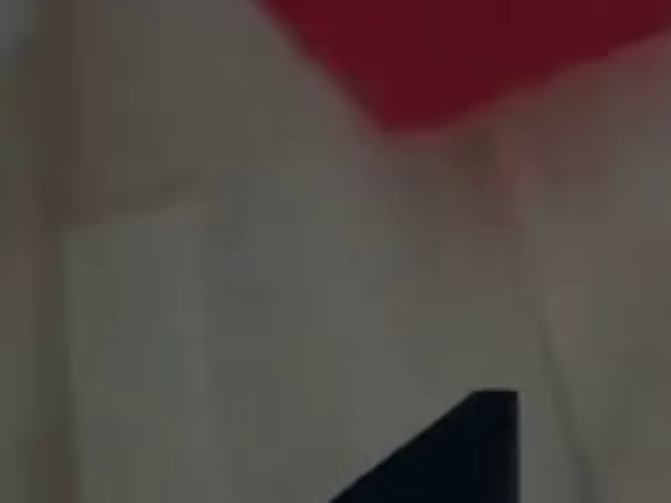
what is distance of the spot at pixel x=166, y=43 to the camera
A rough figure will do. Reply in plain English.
Approximately 15 in.
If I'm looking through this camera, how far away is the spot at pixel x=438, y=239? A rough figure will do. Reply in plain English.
I'd say 13 in.
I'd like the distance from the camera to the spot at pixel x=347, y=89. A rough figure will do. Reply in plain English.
About 12 in from the camera.
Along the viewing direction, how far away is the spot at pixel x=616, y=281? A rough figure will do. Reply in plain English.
Looks like 12 in.
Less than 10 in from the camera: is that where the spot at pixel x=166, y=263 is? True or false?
False
